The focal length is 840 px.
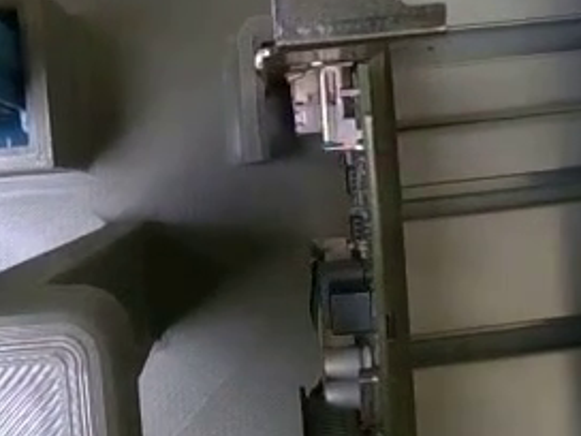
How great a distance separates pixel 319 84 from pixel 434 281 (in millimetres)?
94

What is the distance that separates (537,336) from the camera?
22.4cm

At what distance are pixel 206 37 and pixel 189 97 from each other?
16mm

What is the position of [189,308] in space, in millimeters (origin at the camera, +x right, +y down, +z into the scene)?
(-26, 23, 212)

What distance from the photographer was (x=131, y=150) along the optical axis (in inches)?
8.25

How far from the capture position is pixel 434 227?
22.1cm

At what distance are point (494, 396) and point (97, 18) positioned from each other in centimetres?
14.2

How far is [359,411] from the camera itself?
14.4cm

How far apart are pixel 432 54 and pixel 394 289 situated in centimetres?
9.4

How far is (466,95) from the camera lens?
219 mm

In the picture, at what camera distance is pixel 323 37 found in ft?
0.308

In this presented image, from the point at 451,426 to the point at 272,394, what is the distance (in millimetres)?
50

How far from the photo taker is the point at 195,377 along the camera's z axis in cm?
21.3

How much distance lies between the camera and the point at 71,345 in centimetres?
7.2

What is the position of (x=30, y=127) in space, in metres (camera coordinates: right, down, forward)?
(-0.053, -0.018, 0.170)

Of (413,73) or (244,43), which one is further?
(413,73)

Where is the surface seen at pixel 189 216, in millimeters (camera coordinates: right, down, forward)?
(-25, 0, 211)

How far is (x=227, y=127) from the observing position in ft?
0.690

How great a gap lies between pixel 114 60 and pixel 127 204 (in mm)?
36

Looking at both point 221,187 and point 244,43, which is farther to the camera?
point 221,187
